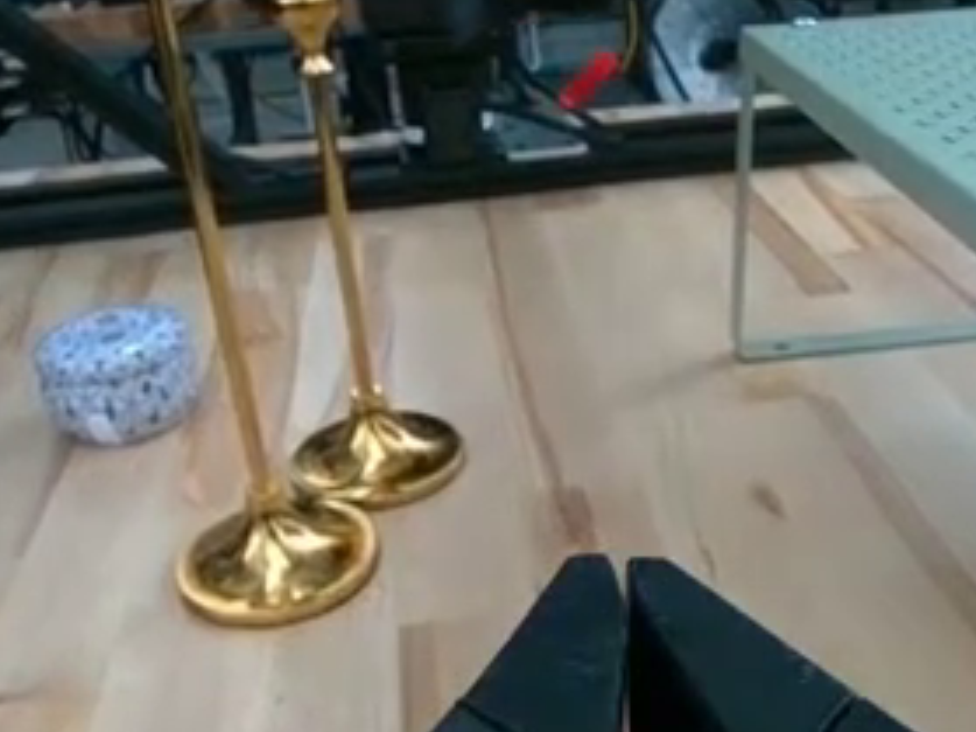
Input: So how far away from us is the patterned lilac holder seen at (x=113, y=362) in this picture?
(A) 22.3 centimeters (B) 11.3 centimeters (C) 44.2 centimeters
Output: C
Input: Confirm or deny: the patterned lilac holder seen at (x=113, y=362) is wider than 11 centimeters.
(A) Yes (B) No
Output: B
